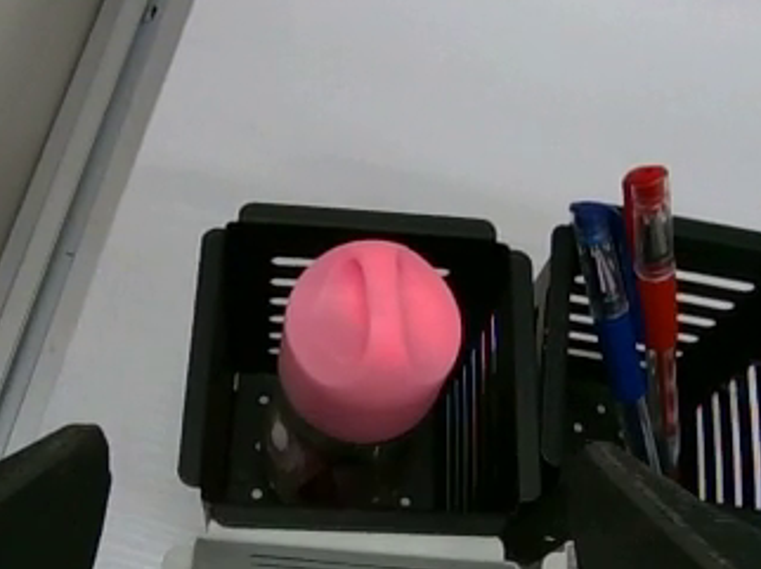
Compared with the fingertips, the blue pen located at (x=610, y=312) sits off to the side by 7.2 centimeters to the right.
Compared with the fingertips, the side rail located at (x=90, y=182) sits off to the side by 11.2 centimeters to the left.
